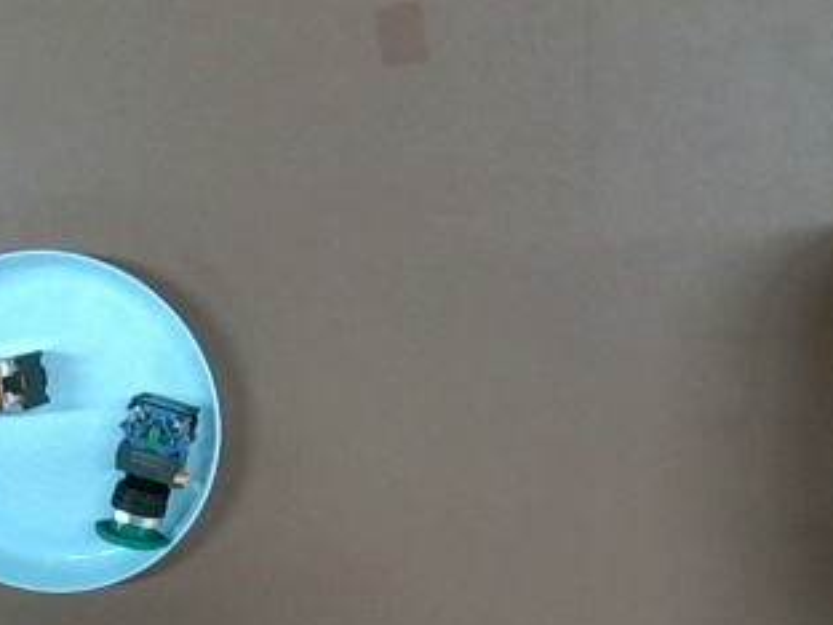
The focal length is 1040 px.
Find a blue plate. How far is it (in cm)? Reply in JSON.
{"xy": [6, 490], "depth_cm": 57.6}
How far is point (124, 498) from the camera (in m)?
0.541
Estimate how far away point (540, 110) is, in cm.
53.4
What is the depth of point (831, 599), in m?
0.561
